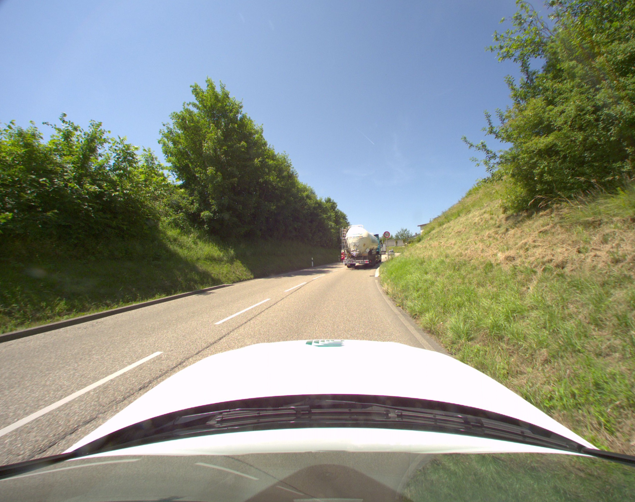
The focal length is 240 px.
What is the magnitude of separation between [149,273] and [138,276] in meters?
0.50

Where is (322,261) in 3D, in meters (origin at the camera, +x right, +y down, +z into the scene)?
(0.07, 1.66, 33.98)

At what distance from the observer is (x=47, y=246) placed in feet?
24.5

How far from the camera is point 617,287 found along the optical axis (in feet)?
8.36

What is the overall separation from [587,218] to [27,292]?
478 inches

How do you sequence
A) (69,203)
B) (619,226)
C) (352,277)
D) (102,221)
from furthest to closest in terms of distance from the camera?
(352,277), (102,221), (69,203), (619,226)

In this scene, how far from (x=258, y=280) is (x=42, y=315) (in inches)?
359

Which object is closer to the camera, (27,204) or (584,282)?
(584,282)

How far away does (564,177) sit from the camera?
5221mm

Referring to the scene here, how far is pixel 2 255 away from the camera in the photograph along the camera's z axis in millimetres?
6343

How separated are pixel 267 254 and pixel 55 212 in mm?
14499

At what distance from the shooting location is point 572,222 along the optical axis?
14.0ft

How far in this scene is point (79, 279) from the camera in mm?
7304

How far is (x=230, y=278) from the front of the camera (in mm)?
13720

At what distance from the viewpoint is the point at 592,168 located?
14.7 feet

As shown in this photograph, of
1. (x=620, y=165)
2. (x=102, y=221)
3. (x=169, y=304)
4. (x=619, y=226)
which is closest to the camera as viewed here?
(x=619, y=226)

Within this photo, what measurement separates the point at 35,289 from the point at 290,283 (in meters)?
8.29

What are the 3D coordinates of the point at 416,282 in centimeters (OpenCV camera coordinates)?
(269, 92, 676)

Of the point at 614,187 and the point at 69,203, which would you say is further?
the point at 69,203

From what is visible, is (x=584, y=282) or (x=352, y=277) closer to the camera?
(x=584, y=282)

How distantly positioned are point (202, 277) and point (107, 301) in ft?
15.2

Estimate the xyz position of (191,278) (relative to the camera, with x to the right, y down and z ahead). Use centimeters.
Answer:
(-612, 134, 1118)

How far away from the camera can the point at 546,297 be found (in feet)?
10.2
